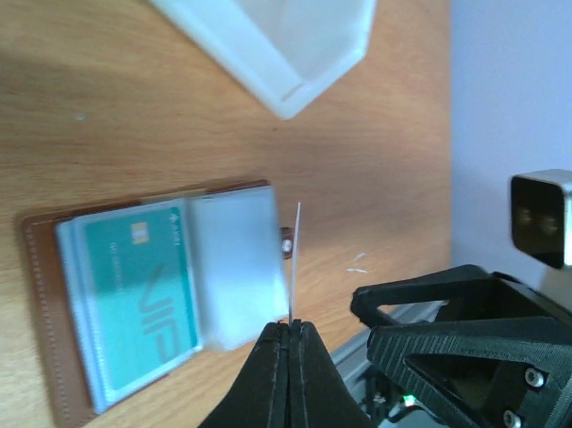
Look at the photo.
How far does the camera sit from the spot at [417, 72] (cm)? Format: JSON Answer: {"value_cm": 53.1}
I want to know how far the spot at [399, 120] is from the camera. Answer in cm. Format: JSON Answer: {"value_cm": 48.4}
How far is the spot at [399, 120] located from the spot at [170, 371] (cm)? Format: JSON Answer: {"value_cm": 40.6}
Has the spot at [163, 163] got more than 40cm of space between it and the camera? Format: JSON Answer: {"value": false}
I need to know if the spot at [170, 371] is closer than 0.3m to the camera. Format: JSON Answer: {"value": true}
